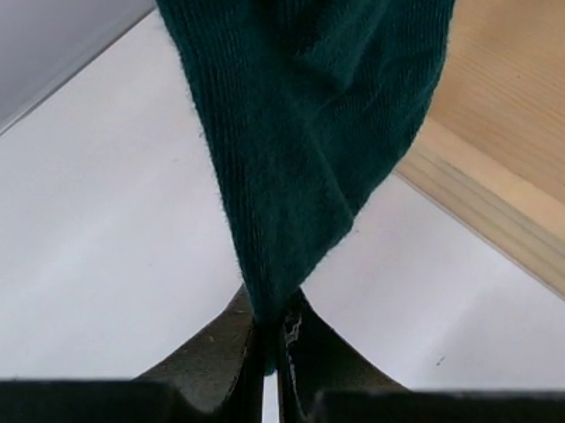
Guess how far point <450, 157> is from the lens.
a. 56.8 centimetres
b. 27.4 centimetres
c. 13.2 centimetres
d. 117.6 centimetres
b
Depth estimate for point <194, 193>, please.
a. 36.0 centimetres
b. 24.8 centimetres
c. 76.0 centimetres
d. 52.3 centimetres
a
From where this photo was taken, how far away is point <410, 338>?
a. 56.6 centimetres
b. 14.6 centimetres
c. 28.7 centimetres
c
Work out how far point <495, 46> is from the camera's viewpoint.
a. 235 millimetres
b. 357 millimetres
b
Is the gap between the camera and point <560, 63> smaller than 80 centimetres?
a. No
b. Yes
b
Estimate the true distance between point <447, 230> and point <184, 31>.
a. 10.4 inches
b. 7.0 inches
a
